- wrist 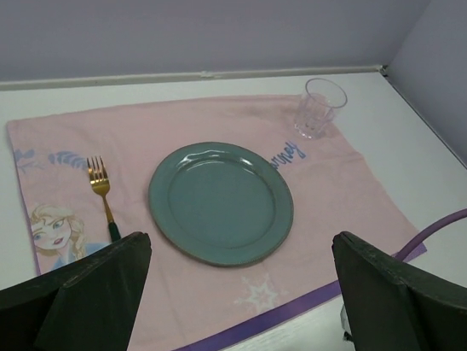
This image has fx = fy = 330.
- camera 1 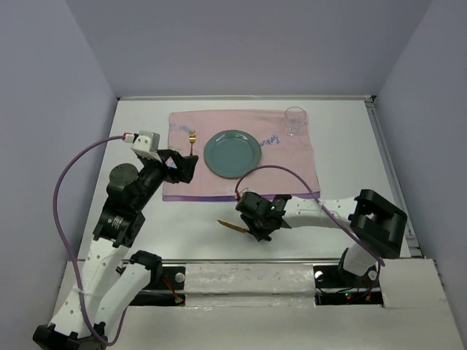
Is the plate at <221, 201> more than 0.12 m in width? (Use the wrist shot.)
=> Yes.
